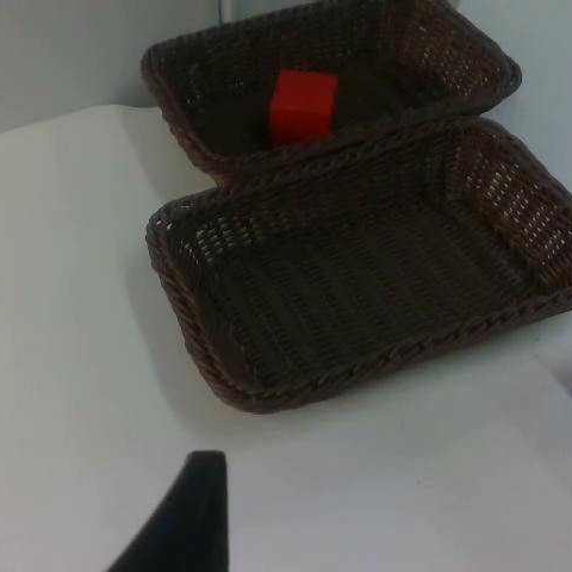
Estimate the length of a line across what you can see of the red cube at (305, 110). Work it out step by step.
True size ≈ 4.9 cm
Edge pixels: (270, 106), (331, 113)
Apparent size = √((331 − 270)² + (113 − 106)²) = 61 px
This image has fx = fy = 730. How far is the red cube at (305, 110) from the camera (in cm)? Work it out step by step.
Distance from the camera = focal length × true size / apparent size = 730 × 4.9 / 61 = 58.6 cm
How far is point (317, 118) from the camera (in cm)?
59.6
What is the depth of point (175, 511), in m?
0.09
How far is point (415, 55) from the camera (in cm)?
70.6
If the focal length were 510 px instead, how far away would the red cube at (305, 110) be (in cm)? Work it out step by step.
Distance from the camera = focal length × true size / apparent size = 510 × 4.9 / 61 = 41.0 cm
